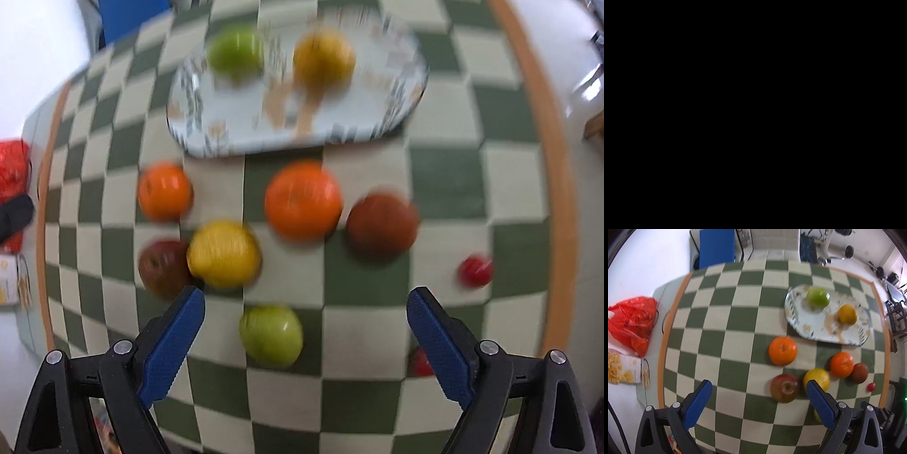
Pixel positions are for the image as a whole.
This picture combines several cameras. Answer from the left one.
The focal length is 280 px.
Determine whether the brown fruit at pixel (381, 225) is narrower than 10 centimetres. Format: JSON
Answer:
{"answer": true}
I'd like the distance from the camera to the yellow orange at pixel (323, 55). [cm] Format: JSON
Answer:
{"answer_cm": 20.8}
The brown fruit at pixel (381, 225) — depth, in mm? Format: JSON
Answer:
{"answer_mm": 192}
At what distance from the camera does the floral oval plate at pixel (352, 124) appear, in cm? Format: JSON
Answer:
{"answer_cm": 23.9}
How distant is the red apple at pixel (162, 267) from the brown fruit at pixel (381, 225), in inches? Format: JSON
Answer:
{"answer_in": 7.6}
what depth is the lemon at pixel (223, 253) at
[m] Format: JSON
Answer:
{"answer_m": 0.210}
